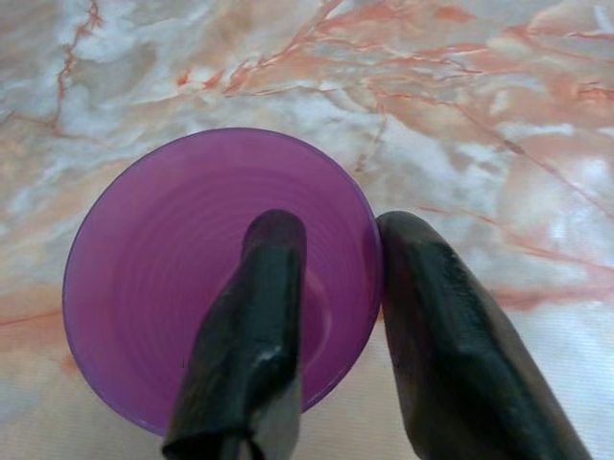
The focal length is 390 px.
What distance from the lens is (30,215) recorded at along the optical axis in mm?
226

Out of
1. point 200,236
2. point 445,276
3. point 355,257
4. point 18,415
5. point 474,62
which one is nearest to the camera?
point 445,276

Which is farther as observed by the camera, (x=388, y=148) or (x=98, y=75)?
(x=98, y=75)

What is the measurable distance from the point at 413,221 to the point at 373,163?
0.11 meters

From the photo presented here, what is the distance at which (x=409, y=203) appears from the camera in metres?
0.18

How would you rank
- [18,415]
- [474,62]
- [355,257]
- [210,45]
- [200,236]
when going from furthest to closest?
1. [210,45]
2. [474,62]
3. [18,415]
4. [200,236]
5. [355,257]

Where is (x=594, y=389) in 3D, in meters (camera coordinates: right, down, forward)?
(0.097, 0.055, 0.130)

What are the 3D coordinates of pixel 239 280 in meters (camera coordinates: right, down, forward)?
(-0.013, 0.010, 0.073)

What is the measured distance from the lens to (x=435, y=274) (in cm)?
7.0

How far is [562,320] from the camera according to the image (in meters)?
0.14

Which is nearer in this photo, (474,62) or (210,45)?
(474,62)

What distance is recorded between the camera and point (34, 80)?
31.0cm

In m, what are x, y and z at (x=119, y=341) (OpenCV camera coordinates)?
(-0.053, 0.032, 0.108)

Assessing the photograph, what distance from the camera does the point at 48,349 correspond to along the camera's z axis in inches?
6.92

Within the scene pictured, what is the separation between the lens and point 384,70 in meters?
0.23

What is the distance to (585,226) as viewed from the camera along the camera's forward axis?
16.1 cm

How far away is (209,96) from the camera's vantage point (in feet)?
0.83

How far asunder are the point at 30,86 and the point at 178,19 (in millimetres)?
131

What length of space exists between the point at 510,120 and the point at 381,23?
0.12m

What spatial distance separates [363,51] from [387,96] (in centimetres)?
4.8

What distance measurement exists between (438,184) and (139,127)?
0.19 m

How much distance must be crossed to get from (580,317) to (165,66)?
293 mm

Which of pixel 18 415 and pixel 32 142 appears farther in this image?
pixel 32 142
